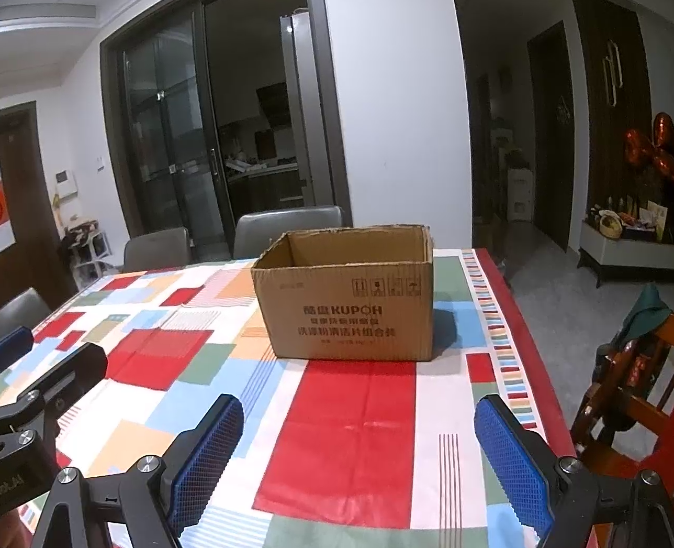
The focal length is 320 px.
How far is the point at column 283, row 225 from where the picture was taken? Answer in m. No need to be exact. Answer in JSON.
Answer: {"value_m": 0.96}
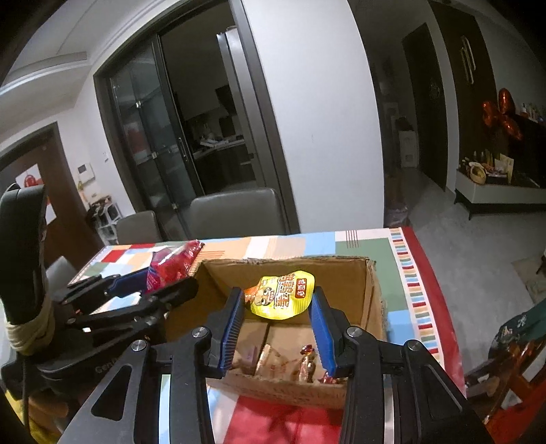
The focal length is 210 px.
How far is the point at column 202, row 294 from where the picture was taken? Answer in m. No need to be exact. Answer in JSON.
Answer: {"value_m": 0.28}
